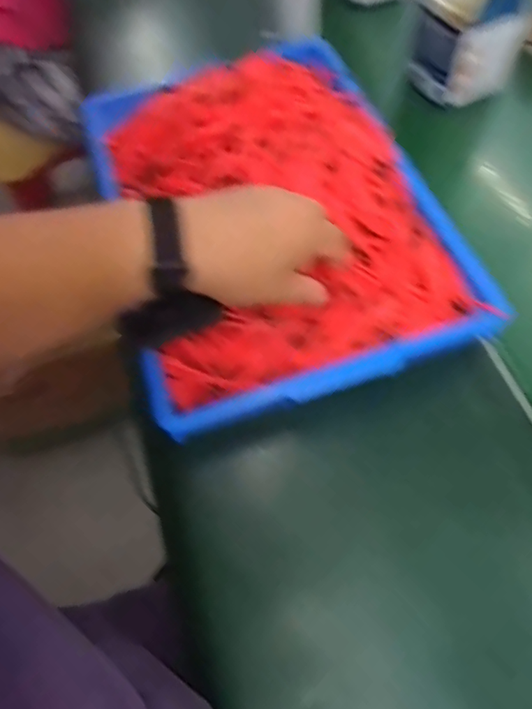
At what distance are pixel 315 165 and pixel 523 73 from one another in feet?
1.214

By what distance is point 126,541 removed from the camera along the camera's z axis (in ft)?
3.939

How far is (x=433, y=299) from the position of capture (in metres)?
0.420

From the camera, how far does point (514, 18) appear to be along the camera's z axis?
532 mm

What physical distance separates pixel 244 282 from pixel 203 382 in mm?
100

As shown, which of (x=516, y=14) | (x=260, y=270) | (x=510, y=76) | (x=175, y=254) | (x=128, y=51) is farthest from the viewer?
(x=128, y=51)

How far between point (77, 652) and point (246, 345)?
0.803ft

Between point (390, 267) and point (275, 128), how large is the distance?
176 mm

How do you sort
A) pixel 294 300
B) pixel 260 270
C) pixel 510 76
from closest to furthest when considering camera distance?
1. pixel 260 270
2. pixel 294 300
3. pixel 510 76

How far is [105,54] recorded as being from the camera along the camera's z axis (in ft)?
3.670

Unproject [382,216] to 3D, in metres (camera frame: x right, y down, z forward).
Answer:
(0.106, -0.124, 0.455)

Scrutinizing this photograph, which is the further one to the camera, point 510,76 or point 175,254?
point 510,76

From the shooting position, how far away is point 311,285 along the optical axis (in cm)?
37.8

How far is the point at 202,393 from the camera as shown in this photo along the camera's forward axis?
0.397 meters

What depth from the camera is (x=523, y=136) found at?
0.766m

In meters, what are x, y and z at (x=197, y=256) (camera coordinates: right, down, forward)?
(-0.042, -0.060, 0.310)

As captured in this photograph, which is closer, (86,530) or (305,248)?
(305,248)

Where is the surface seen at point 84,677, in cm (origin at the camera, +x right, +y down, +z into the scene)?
(-8.6, 15.4, 23.9)

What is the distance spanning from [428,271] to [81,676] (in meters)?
0.372

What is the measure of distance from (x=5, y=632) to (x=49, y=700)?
3.5 cm

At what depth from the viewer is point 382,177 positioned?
0.464 meters

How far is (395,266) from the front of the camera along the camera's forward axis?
437mm

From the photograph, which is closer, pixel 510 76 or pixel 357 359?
pixel 357 359
